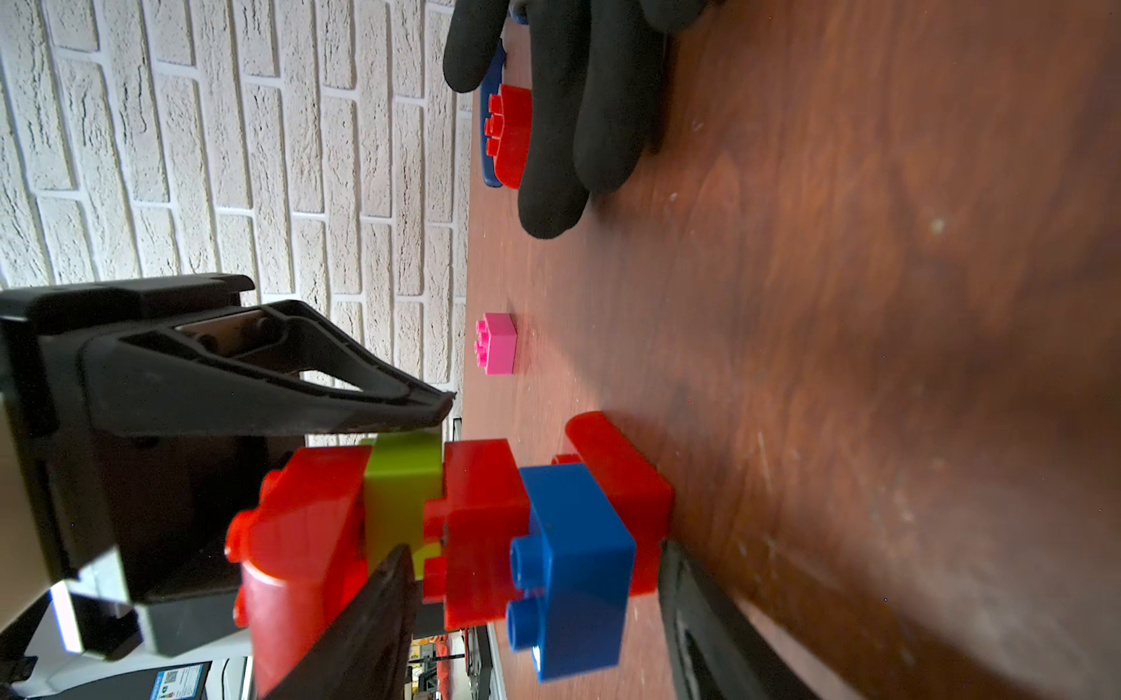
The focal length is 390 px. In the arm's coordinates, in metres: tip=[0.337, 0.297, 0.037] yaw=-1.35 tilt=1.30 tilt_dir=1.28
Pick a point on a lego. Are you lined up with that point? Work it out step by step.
Lego: pixel (485, 485)
Going straight down, the gripper lands at: (543, 567)
Gap right in the picture ~ -0.007 m
Gap up in the picture ~ 0.017 m
Picture right, in the arm's axes = (cos(yaw), sin(yaw)) = (cos(-1.35), sin(-1.35)) = (0.219, -0.976)
Picture up, in the arm's axes = (-sin(yaw), cos(yaw)) = (0.976, 0.219)
Move = gap right * picture right + gap up * picture up = -0.007 * (0.219, -0.976) + 0.017 * (0.976, 0.219) = (0.015, 0.011) m
Target = tip + move = (0.337, 0.297) + (0.015, 0.011) = (0.352, 0.308) m
Length of the move = sqrt(0.015**2 + 0.011**2) = 0.019 m
Lined up (within 0.02 m)? 0.019 < 0.02, so yes
